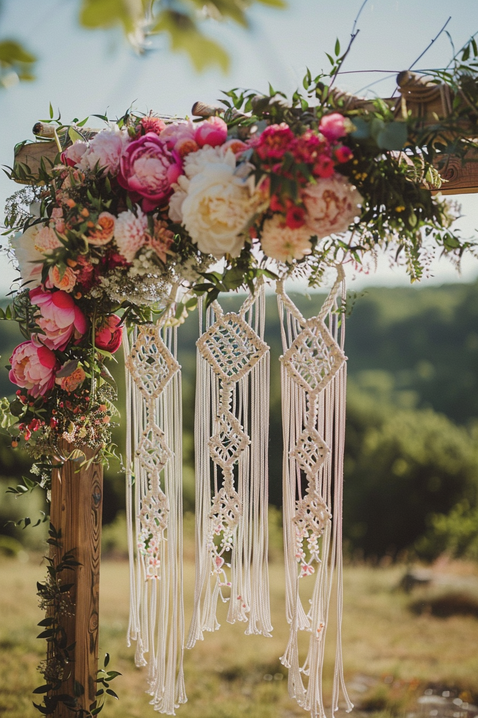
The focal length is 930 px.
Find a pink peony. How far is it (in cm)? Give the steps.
Pixel: (149, 171)
Opposite edges: (148, 133), (150, 210)
Size in the image = √((150 - 148)² + (210 - 133)²) = 77 px
True size ≈ 12.1 cm
Distance from the camera = focal length × true size / size in the image = 930 × 12.1 / 77 = 146.1 cm
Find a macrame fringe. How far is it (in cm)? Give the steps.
Pixel: (232, 467)
Opposite edges: (232, 622), (261, 286)
Size in the image = √((261 - 232)² + (622 - 286)²) = 337 px
True size ≈ 62.1 cm
Distance from the camera = focal length × true size / size in the image = 930 × 62.1 / 337 = 171.4 cm
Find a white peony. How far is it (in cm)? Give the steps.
Pixel: (218, 207)
Opposite edges: (215, 148), (219, 258)
Size in the image = √((219 - 215)² + (258 - 148)²) = 110 px
True size ≈ 16.2 cm
Distance from the camera = focal length × true size / size in the image = 930 × 16.2 / 110 = 137.0 cm
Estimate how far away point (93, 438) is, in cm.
168.8
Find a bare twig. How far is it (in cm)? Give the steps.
Pixel: (425, 49)
Opposite edges: (392, 96), (451, 16)
Size in the image = √((451 - 392)² + (96 - 16)²) = 99 px
True size ≈ 15.2 cm
Distance from the camera = focal length × true size / size in the image = 930 × 15.2 / 99 = 142.8 cm
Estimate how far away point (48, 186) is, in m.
1.63
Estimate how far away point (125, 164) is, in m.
1.49
